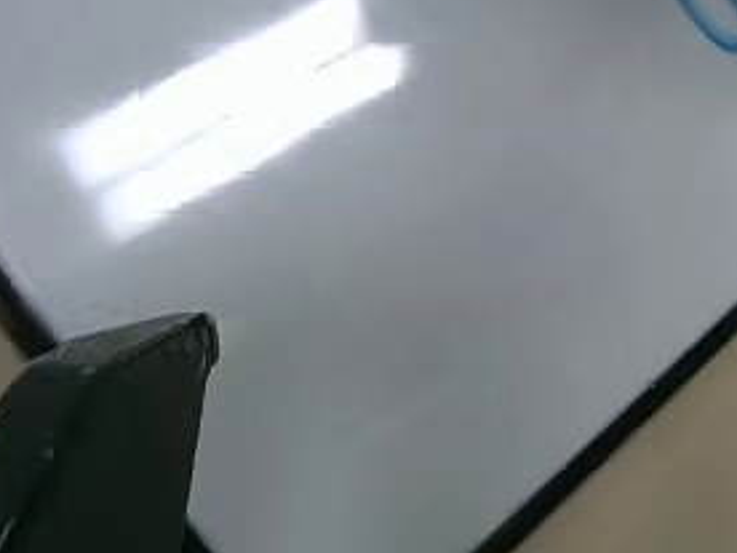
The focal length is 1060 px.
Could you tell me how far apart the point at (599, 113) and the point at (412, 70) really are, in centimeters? Close to 3.6 cm.
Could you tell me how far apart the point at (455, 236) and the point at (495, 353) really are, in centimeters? Close to 2.0 cm.
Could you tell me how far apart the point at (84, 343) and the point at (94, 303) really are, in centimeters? Close to 5.4 cm.
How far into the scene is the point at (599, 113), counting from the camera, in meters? Depth: 0.182 m.
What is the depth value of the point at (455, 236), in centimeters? Roughly 16.7 cm.
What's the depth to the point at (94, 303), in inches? Depth: 5.8 in.
